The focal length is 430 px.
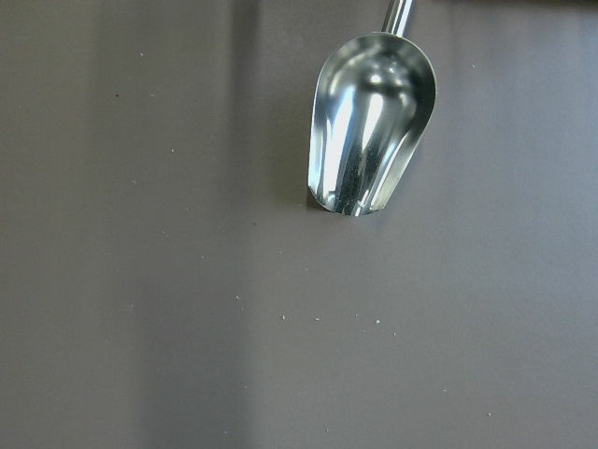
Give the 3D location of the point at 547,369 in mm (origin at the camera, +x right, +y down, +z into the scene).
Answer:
(210, 124, 367)

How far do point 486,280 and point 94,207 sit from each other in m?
0.344

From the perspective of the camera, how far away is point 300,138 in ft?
1.254

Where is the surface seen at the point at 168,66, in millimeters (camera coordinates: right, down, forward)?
(-117, -139, 385)

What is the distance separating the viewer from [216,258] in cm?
37.1

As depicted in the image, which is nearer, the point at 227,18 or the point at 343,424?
the point at 343,424

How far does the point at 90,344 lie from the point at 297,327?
17.4 cm

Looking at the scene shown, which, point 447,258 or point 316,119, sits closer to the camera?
point 316,119

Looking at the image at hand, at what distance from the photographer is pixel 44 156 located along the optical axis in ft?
1.233

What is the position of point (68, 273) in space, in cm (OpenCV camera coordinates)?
(-19.7, 4.3, 36.7)

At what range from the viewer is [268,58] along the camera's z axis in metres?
0.388

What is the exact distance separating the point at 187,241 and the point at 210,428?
15.7cm

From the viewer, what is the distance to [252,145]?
38.0cm

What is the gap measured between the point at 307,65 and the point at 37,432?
38.7 centimetres

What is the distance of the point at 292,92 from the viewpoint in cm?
38.6

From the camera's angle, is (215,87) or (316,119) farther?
(215,87)

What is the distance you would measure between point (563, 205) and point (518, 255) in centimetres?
6.2

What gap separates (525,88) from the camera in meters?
0.389

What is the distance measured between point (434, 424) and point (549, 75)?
12.76 inches

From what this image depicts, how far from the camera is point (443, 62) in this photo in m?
0.390

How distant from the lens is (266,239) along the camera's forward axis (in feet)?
1.224
